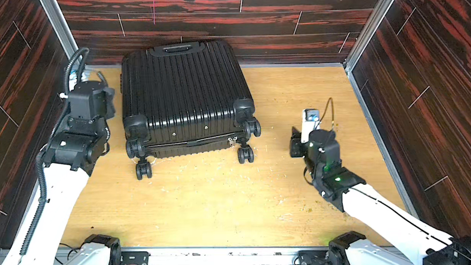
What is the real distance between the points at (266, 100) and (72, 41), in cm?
82.4
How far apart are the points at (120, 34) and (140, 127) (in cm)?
48.3
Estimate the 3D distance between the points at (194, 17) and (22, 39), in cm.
57.3
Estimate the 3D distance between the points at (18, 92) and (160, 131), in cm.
45.6
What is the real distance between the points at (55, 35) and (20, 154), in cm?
47.0
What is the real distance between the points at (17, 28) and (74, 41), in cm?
30.9
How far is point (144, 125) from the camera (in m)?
0.786
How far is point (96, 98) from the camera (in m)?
0.528
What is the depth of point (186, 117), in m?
0.793
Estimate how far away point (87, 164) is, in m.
0.494
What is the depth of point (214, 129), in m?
0.835
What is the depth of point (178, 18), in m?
1.057
